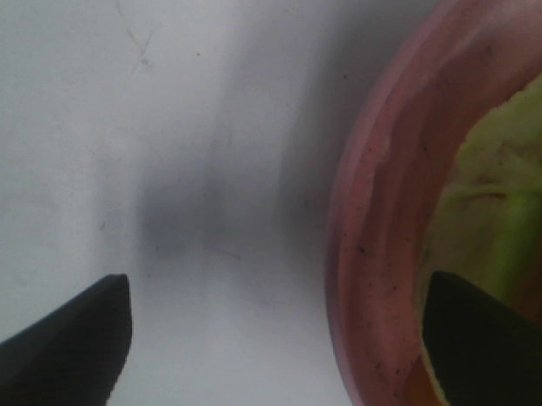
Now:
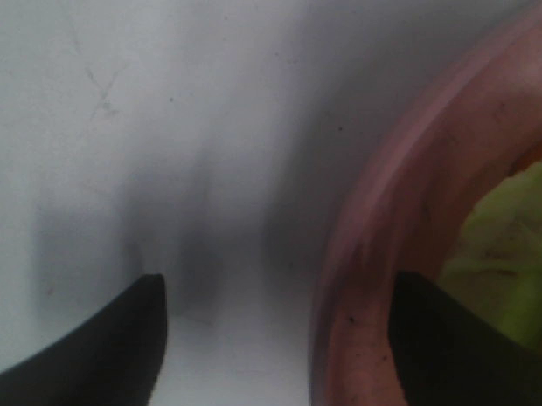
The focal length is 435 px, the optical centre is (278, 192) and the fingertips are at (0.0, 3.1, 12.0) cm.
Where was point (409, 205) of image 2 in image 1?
[409, 140]
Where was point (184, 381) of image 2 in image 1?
[216, 310]
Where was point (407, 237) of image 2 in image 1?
[409, 169]
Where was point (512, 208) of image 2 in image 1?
[499, 135]
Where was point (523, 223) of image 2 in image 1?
[509, 149]
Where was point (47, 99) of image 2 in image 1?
[96, 56]
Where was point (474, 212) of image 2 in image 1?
[465, 141]
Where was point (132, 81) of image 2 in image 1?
[165, 39]
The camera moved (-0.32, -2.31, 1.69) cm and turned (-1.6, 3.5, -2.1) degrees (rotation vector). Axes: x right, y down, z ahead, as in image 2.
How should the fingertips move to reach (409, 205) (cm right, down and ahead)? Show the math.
Same point in image 1: (409, 140)
Lens distortion: small
Corrected for the turn = (409, 140) rotated by (1.6, -3.5, 2.1) degrees = (383, 133)
Parallax in y = 133 - 205 = -72 px
Pixels from centre = 133 - 192 = -59 px
Depth = (focal length * move down - pixels from centre * move ahead) / parallax = (435 * (-2.31) - (-59) * 1.69) / (-72) = (-1004.85 - (-99.71)) / (-72) = -905.14 / (-72) = 12.6 cm
Right of the camera = (x - centre x) * depth / focal length = (409 - 278) * 12.6 / 435 = 3.8 cm
Down from the camera = (y - centre y) * depth / focal length = (205 - 192) * 12.6 / 435 = 0.4 cm
Offset = (right, down, depth) - fingertips = (3.8, 0.4, 12.6) - (0.0, 3.1, 12.0) = (3.8, -2.7, 0.6) cm
Between the fingers? no
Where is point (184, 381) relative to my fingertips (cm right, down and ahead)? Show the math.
Same point in image 1: (216, 310)
Lens distortion: small
Corrected for the turn = (216, 310) rotated by (1.6, -3.5, 2.1) degrees = (185, 295)
Parallax in y = 295 - 381 = -86 px
Pixels from centre = 295 - 192 = 103 px
Depth = (focal length * move down - pixels from centre * move ahead) / parallax = (435 * (-2.31) - 103 * 1.69) / (-86) = (-1004.85 - 174.07) / (-86) = -1178.92 / (-86) = 13.7 cm
Right of the camera = (x - centre x) * depth / focal length = (184 - 278) * 13.7 / 435 = -3.0 cm
Down from the camera = (y - centre y) * depth / focal length = (381 - 192) * 13.7 / 435 = 6.0 cm
Offset = (right, down, depth) - fingertips = (-3.0, 6.0, 13.7) - (0.0, 3.1, 12.0) = (-3.0, 2.9, 1.7) cm
Between the fingers? no
